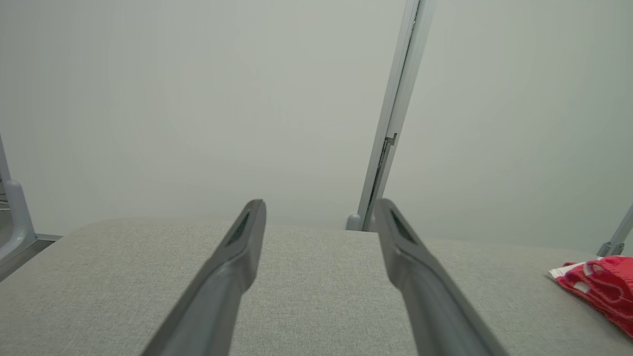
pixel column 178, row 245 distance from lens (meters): 0.397
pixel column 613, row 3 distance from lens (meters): 0.684
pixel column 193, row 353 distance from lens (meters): 0.053
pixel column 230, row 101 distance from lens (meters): 0.716
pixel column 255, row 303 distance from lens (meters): 0.304
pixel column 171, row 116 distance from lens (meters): 0.720
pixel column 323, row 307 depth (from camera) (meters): 0.309
